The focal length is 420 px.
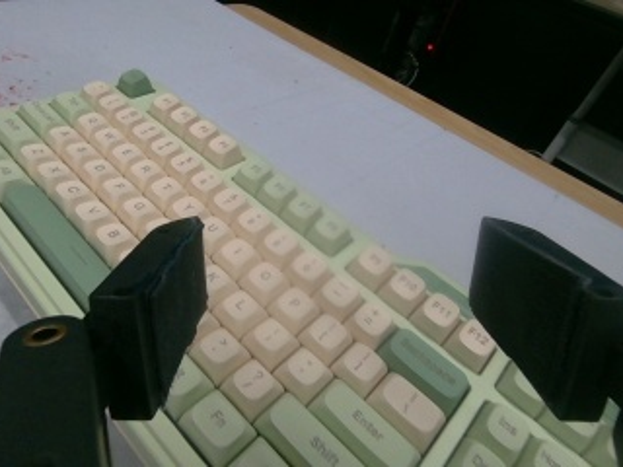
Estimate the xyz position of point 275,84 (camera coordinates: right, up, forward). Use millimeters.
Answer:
(-35, 146, 413)

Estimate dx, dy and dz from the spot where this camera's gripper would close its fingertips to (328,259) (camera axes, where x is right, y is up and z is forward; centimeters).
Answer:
(0.1, -0.7, 9.9)

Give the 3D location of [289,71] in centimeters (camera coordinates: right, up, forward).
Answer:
(-2.4, 17.1, 44.3)

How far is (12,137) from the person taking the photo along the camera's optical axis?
224 millimetres

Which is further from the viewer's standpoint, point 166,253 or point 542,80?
point 542,80

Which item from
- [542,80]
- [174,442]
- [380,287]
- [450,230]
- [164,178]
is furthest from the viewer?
[542,80]

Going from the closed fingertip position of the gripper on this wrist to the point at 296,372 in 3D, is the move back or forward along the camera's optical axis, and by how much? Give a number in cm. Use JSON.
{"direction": "forward", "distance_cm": 4.9}

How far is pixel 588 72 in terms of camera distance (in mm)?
1367

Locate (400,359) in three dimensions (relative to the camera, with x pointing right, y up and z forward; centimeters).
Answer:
(3.6, -5.1, 17.3)

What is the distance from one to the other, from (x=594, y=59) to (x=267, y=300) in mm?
1590

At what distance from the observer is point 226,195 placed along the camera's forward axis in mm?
221

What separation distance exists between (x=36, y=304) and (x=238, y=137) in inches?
7.72

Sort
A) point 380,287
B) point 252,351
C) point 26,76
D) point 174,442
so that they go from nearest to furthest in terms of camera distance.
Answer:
point 174,442, point 252,351, point 380,287, point 26,76

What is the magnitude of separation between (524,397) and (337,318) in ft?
0.267

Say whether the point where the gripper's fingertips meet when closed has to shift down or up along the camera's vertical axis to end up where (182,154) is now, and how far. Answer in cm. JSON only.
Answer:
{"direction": "up", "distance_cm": 5.1}

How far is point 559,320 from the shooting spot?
0.245 feet

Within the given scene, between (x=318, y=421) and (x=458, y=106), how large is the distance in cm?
181.7

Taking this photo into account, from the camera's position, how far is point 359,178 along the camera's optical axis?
32.6 centimetres

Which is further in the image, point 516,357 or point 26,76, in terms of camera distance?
point 26,76

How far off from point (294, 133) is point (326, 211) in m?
0.148

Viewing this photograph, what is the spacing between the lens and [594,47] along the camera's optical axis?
1.339 meters

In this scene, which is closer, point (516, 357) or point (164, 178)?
point (516, 357)

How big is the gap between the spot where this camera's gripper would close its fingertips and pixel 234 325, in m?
0.078

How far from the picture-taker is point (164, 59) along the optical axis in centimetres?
39.8

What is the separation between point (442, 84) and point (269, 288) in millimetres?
1827

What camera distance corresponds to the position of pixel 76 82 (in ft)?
1.098

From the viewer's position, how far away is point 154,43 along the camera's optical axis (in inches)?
16.48
